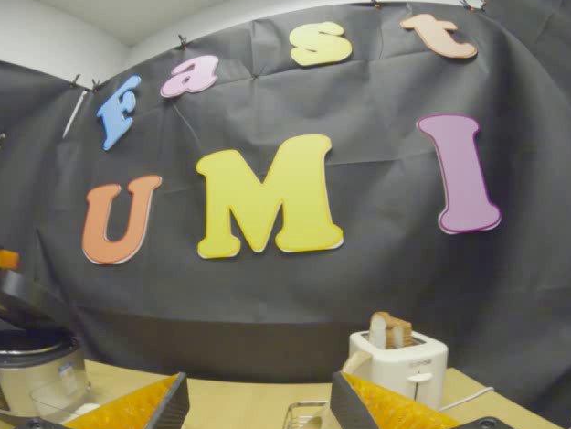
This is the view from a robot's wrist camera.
Question: Depth reading at point [296, 81] (metres)? A rough figure will do.
Answer: Roughly 0.81 metres from the viewpoint.

Question: Farther one, point [407, 327] or point [100, 97]?
Answer: Point [100, 97] is further away.

Question: What's the range from the camera to point [52, 168] (metres)? A rough figure will do.
Answer: Depth: 1.00 metres.

Question: Checking: how far is point [70, 273] from point [486, 304] (metres)? A rough figure will do.
Answer: I'd say 1.20 metres.

